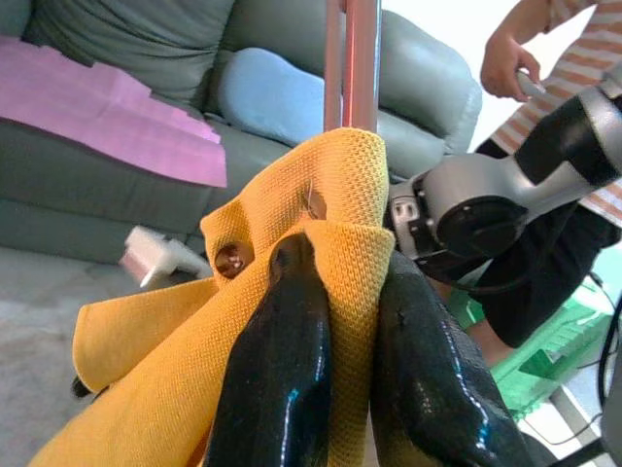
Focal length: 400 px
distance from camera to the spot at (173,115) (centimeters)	107.5
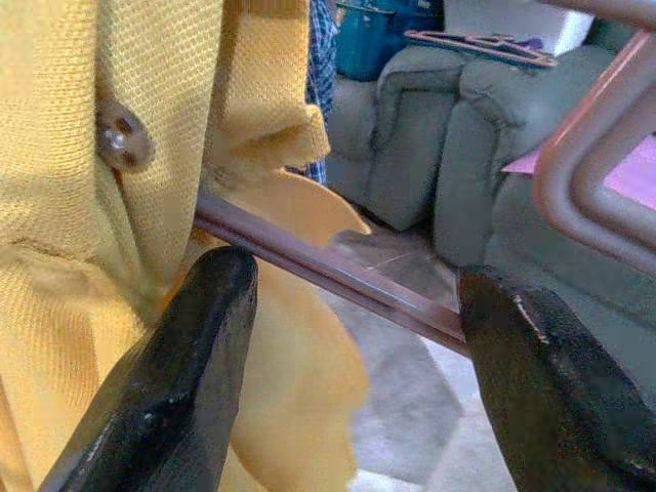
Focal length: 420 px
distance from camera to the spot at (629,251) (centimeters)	7.6
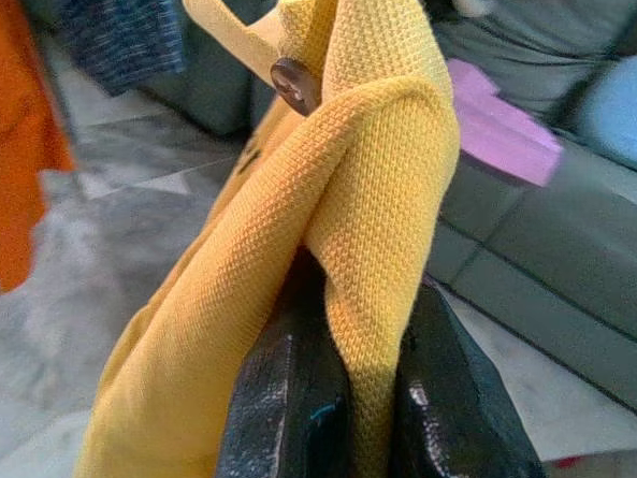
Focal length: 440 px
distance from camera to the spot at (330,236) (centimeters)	6.5
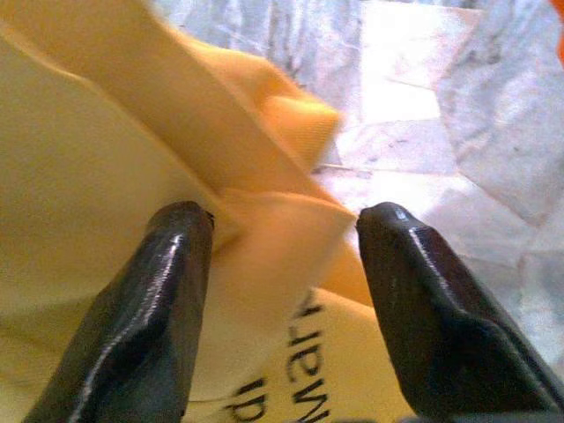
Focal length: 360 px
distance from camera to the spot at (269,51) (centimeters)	112.4
